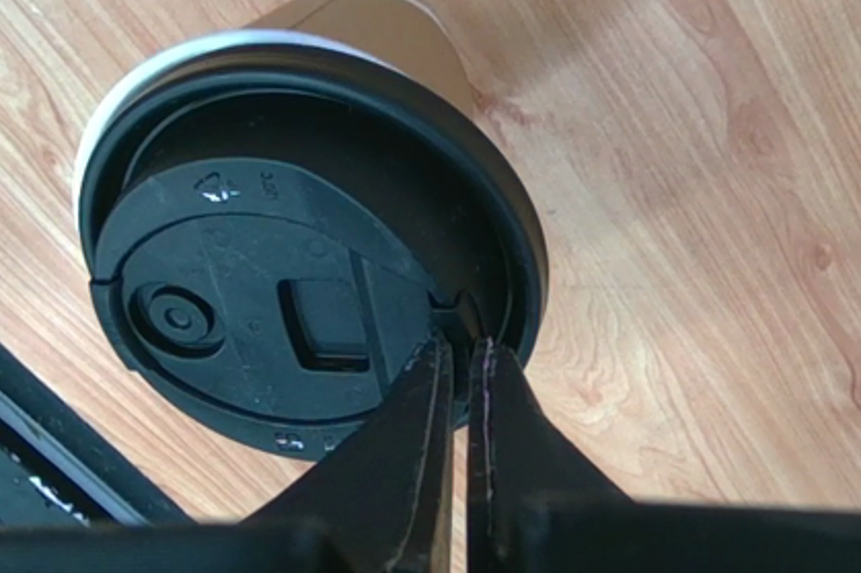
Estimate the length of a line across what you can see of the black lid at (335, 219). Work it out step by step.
Real size ≈ 7.8 cm
Edge pixels: (104, 330), (492, 144)
Size in the image = √((492 - 104)² + (330 - 144)²) = 430 px
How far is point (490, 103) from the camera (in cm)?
26.2
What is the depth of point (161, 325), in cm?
16.1
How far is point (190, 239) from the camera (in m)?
0.148
